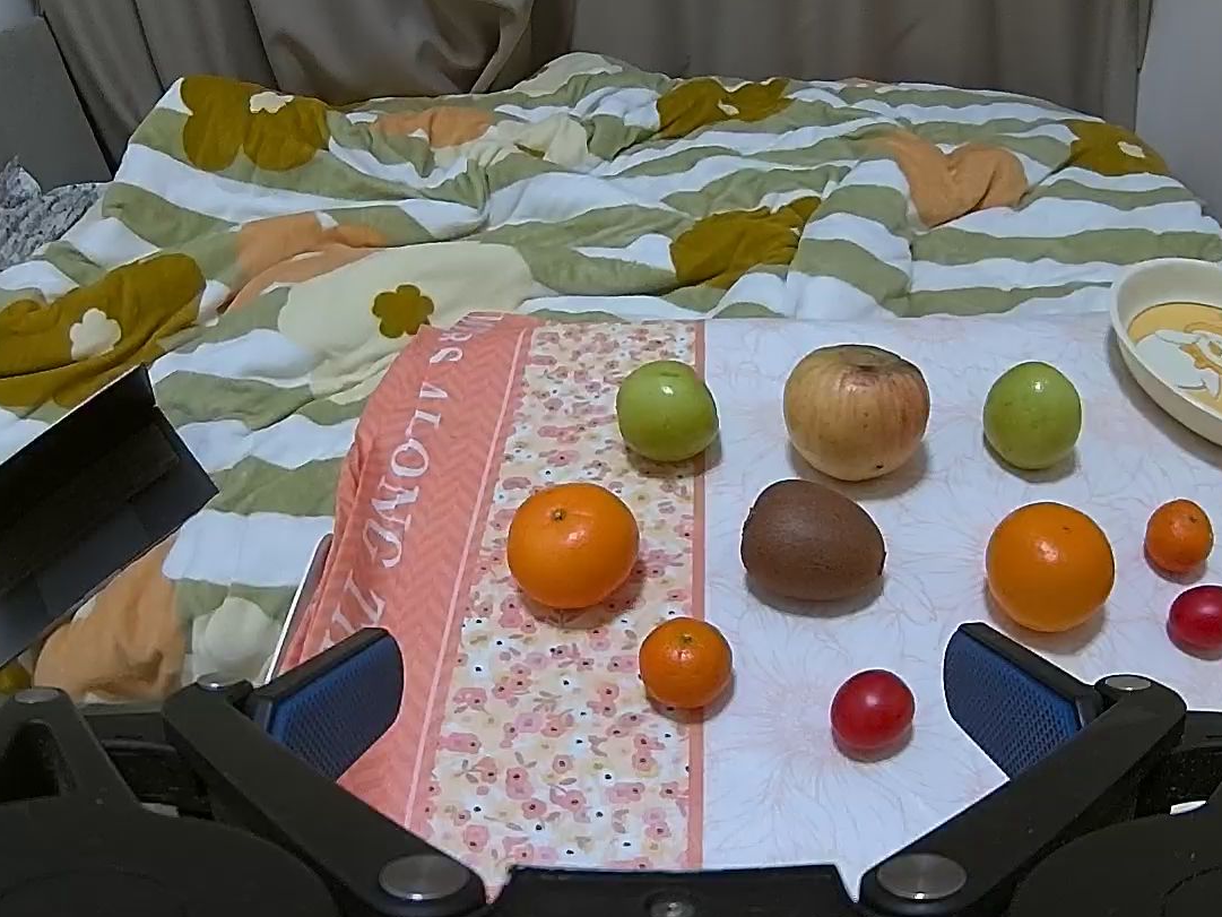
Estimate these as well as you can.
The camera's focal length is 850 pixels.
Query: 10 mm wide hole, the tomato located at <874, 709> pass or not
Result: no
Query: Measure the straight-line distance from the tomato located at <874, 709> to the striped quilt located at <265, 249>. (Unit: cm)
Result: approx. 93.6 cm
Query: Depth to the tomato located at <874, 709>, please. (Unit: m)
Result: approx. 0.306 m
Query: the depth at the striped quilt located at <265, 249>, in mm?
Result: approx. 948 mm
